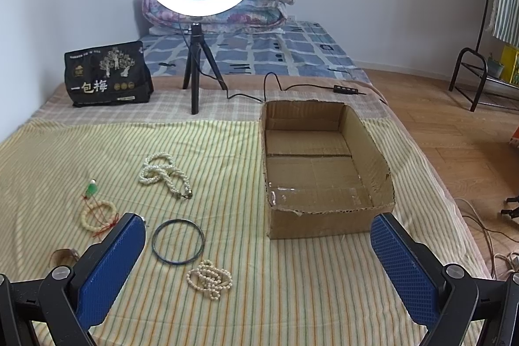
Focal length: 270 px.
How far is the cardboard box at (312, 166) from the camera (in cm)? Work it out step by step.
Real span ≈ 19.3 cm
Endpoints: (264, 170), (387, 162)
Apparent span = sqrt((387 - 264)^2 + (170 - 162)^2) = 123 px
Distance from the camera = focal length * real span / apparent span = 270 * 19.3 / 123 = 42.4 cm
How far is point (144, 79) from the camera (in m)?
0.603
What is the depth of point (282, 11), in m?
1.215
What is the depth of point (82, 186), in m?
0.381
